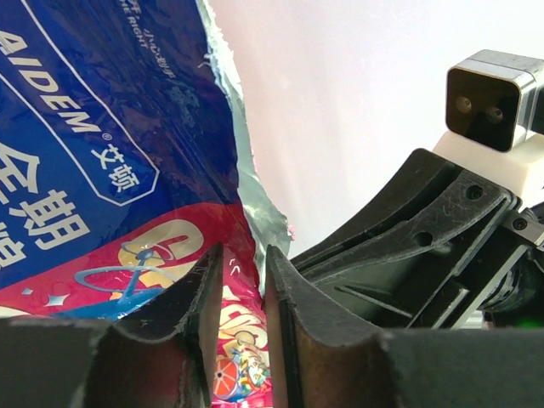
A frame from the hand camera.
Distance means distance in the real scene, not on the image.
Between the spot at pixel (223, 239) and the spot at pixel (247, 31), the distance is 45.7 cm.
Looking through the camera, the spot at pixel (123, 263) is about 14.1 cm away.
The Euclidean distance from the spot at pixel (14, 159) to the spot at pixel (123, 263) measures 5.4 cm.
From where the picture was taken, the spot at pixel (14, 159) is about 10.7 cm away.
From where the picture was taken, the spot at pixel (247, 31) is about 51.9 cm away.
The spot at pixel (167, 254) appears at a camera distance of 14.5 cm.
